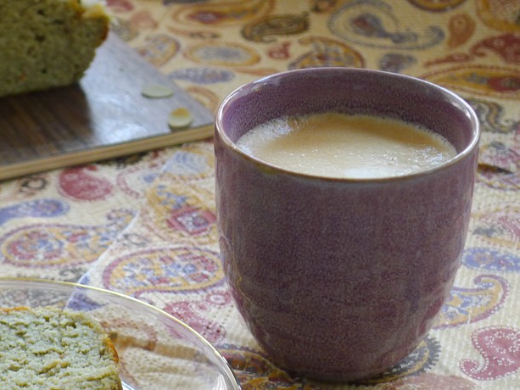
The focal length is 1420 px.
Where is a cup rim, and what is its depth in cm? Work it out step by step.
Location: (344, 179)
Opposite edges: (215, 120), (479, 128)
Apparent size = sqrt((479 - 215)^2 + (128 - 120)^2) = 264 px
Actual size ≈ 8.3 cm
Depth = focal length * actual size / apparent size = 1420 * 8.3 / 264 = 44.6 cm
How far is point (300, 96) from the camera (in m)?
0.48
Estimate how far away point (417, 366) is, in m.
0.49
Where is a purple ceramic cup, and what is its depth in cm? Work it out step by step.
Location: (339, 228)
Opposite edges: (329, 378), (355, 70)
Apparent size = sqrt((355 - 329)^2 + (378 - 70)^2) = 309 px
Actual size ≈ 9.7 cm
Depth = focal length * actual size / apparent size = 1420 * 9.7 / 309 = 44.6 cm
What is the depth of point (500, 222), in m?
0.58
